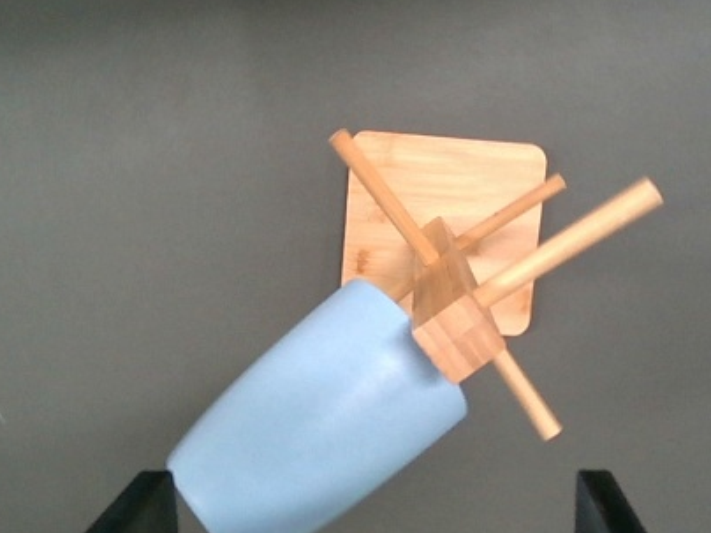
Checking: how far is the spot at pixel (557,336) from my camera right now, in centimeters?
57.8 cm.
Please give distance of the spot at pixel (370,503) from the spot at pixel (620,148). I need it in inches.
14.9 in.
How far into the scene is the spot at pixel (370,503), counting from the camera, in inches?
24.2 in.
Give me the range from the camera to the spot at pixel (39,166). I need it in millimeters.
597 mm.
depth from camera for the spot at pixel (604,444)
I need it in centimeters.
58.8 cm.
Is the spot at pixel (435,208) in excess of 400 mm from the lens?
Yes.
